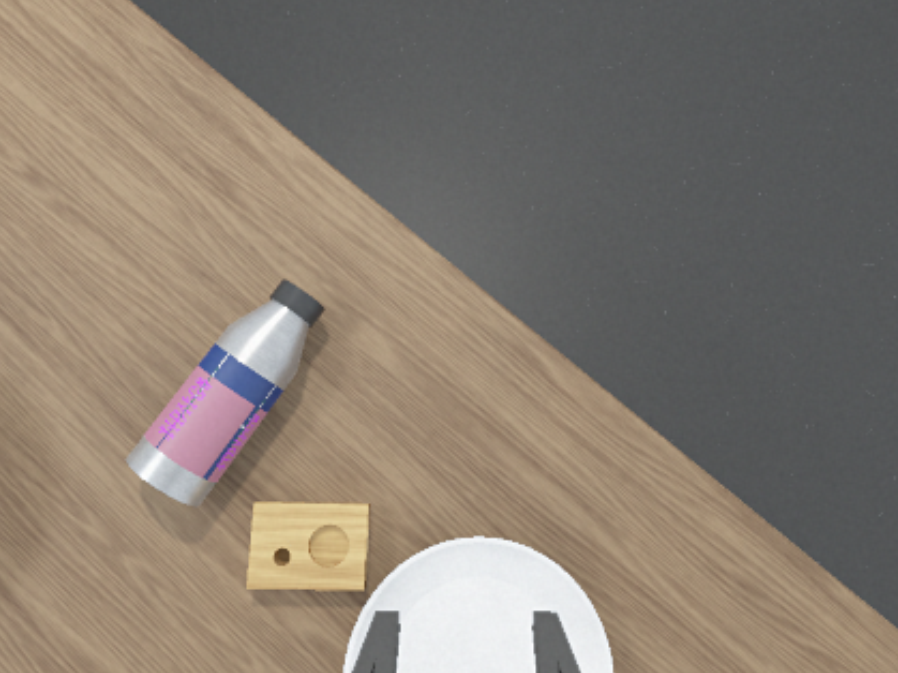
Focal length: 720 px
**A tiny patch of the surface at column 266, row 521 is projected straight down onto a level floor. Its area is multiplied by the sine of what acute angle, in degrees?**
90°

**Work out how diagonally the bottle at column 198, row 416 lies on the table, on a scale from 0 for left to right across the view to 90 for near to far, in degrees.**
56°

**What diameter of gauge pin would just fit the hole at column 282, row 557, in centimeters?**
0.9 centimetres

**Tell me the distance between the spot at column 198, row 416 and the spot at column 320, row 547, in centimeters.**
9.8 centimetres

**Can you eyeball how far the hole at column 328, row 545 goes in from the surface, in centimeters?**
0.7 centimetres

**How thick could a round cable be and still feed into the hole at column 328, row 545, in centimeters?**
2.2 centimetres

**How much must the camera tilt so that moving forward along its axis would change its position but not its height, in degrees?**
79°

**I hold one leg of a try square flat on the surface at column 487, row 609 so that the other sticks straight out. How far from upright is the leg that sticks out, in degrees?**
0°

